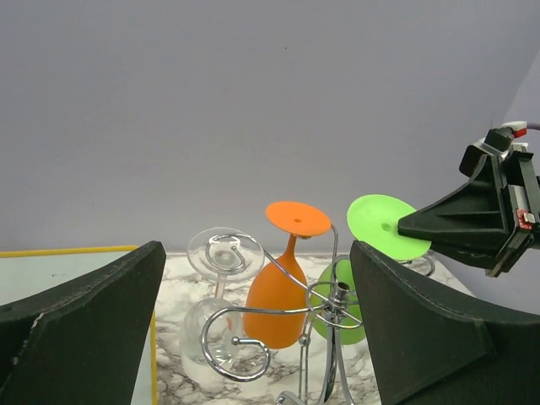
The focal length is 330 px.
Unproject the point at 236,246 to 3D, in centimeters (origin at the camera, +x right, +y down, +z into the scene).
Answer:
(-3.4, 3.8, 31.2)

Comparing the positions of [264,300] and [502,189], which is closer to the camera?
[502,189]

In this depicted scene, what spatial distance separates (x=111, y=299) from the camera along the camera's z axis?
0.328 feet

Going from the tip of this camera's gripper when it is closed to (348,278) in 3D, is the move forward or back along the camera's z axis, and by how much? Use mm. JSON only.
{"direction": "forward", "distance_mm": 150}

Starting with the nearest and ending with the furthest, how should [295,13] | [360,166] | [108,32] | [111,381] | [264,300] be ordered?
[111,381]
[264,300]
[108,32]
[295,13]
[360,166]

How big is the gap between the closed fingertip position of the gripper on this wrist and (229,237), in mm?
171

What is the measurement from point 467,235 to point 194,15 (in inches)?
21.30

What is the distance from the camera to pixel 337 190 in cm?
83.5

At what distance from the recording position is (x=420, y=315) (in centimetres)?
8.0

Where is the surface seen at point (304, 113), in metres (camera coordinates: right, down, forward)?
(0.067, -0.198, 0.703)

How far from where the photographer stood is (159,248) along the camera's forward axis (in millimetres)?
142

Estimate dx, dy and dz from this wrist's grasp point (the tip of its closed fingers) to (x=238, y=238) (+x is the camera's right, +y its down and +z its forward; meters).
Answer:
(-0.026, 0.012, 0.170)

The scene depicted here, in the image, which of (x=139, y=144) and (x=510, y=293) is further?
(x=510, y=293)

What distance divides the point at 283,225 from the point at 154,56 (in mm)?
420

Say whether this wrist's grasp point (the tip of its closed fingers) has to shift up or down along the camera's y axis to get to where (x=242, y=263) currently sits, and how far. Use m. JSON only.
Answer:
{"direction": "down", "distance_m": 0.033}

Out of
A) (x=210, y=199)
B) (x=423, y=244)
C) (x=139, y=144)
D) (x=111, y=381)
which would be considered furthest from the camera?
(x=210, y=199)

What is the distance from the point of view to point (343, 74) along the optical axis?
67.9cm

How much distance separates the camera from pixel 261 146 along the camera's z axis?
0.719 m

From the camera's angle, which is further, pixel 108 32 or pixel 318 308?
pixel 108 32

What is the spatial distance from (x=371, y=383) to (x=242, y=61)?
636mm

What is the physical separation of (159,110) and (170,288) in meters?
0.365

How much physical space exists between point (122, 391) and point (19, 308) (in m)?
0.048

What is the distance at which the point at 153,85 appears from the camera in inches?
23.72

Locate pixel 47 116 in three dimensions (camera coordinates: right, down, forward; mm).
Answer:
(-404, -162, 586)

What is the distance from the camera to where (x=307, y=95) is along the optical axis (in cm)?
68.5

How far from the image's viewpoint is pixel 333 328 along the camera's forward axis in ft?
0.945

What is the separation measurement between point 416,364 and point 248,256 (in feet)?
0.764
